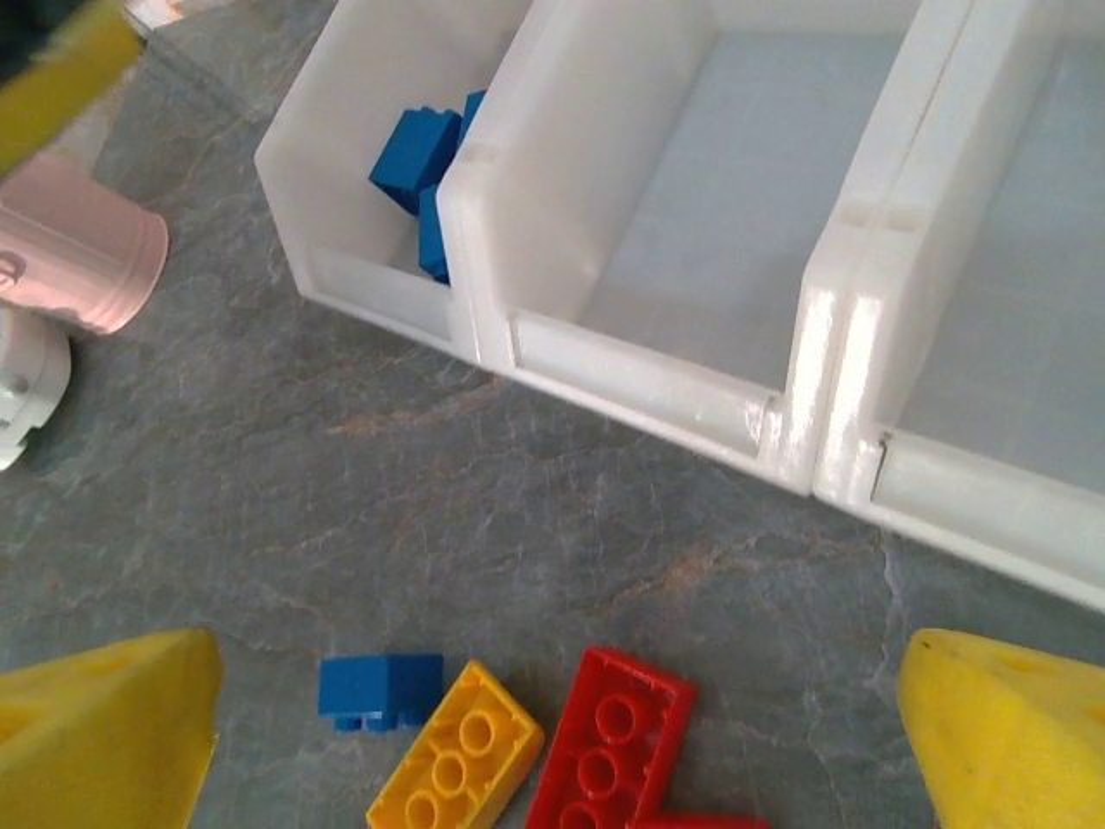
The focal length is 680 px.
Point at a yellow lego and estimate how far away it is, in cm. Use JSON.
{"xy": [477, 746], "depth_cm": 21.8}
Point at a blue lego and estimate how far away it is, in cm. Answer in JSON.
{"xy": [385, 691], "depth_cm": 22.5}
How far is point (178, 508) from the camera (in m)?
0.36
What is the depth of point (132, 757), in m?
0.07
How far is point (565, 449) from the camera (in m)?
0.26
